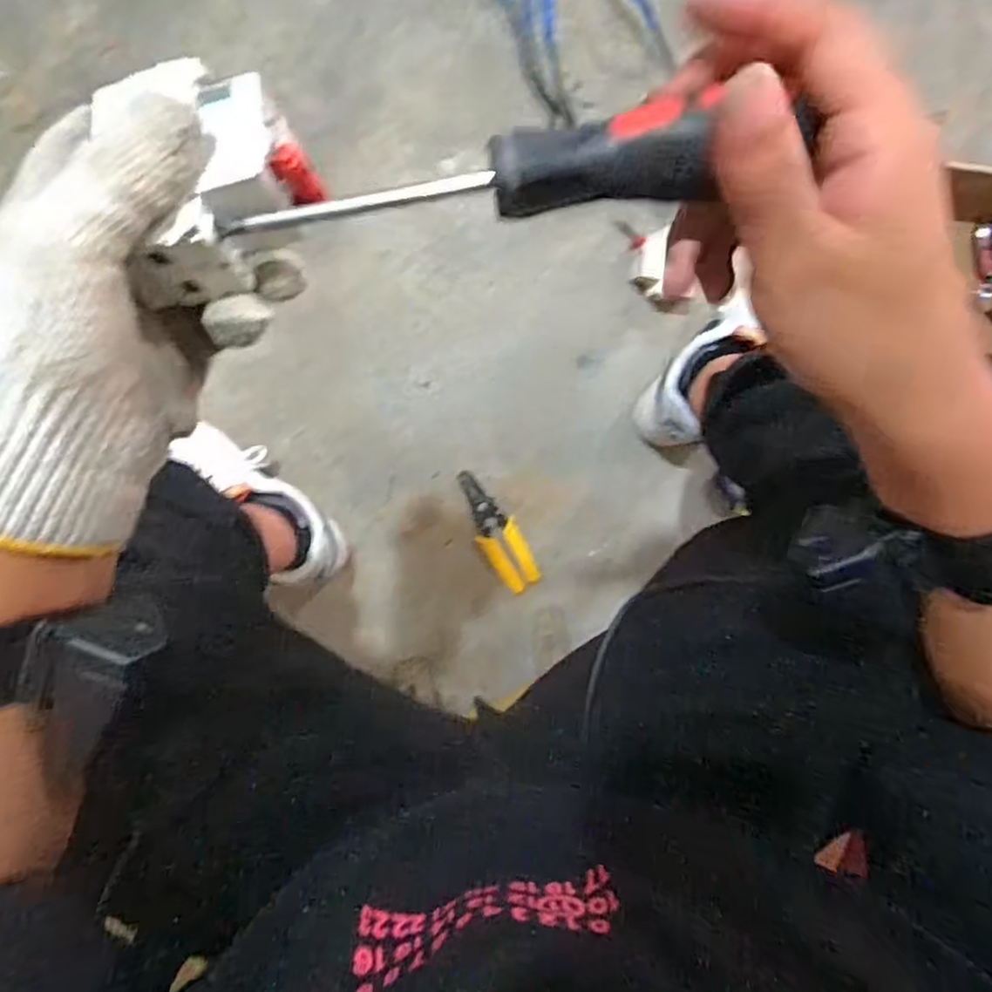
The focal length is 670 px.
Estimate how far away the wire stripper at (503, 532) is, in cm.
82.8
